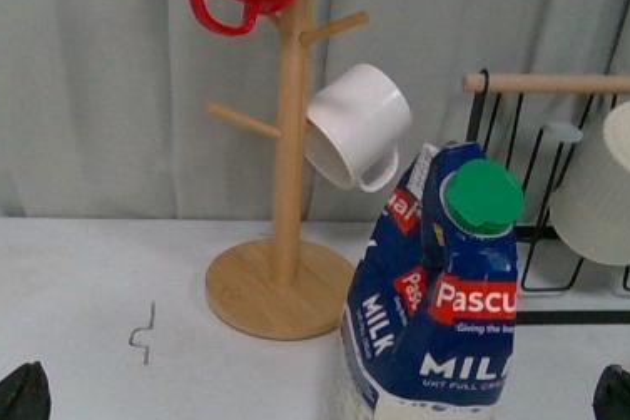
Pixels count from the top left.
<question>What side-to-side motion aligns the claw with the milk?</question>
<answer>right 6.6cm</answer>
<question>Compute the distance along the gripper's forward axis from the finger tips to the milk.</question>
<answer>14.3cm</answer>
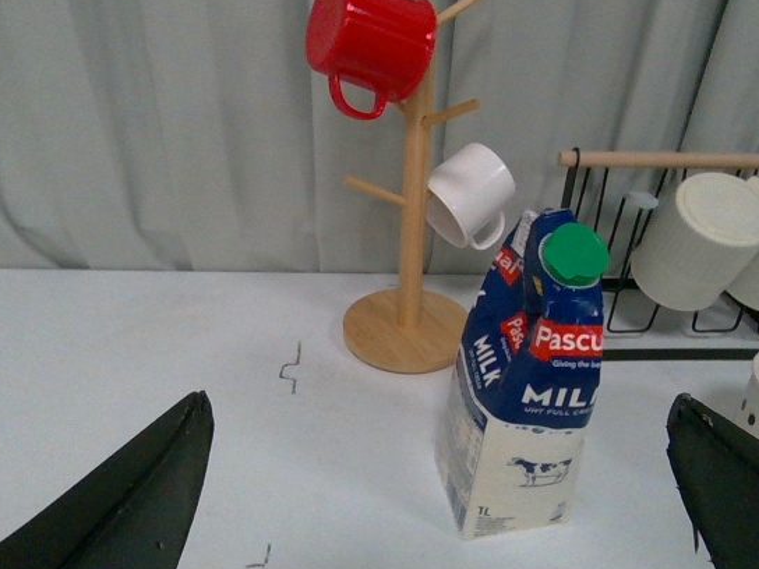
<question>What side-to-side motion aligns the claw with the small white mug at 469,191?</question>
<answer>right 6.8cm</answer>
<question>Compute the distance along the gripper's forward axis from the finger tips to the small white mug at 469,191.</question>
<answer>37.2cm</answer>
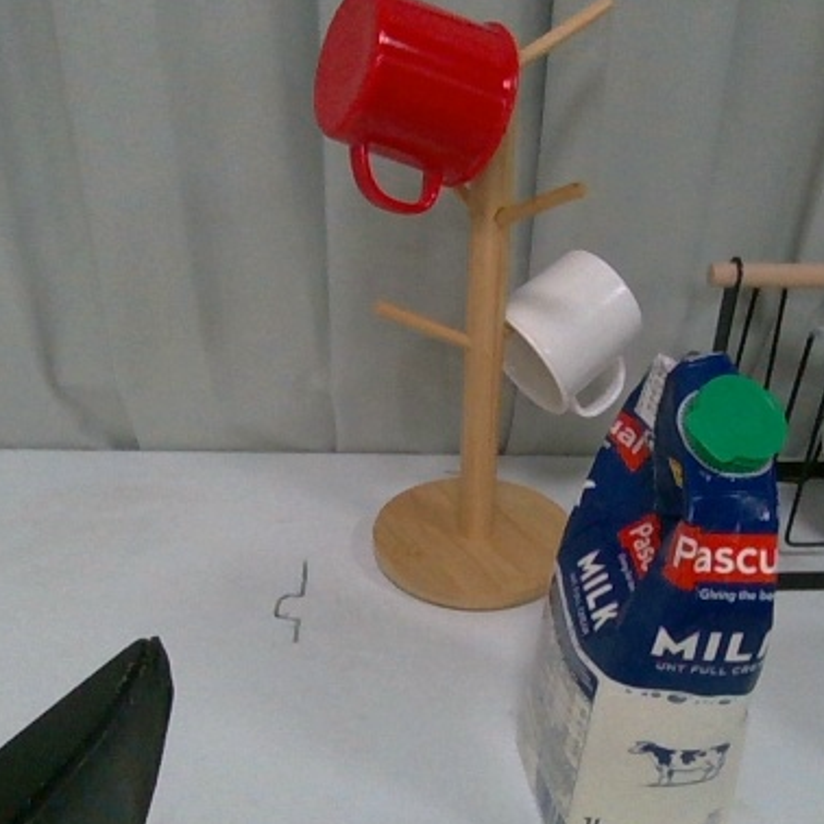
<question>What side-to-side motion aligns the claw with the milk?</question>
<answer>right 6.9cm</answer>
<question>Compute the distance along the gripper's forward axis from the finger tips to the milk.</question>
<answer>14.3cm</answer>
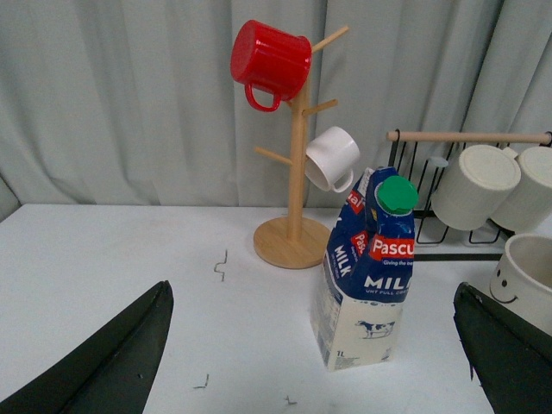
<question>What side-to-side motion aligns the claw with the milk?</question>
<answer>right 6.6cm</answer>
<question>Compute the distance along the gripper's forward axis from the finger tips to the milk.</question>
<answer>14.3cm</answer>
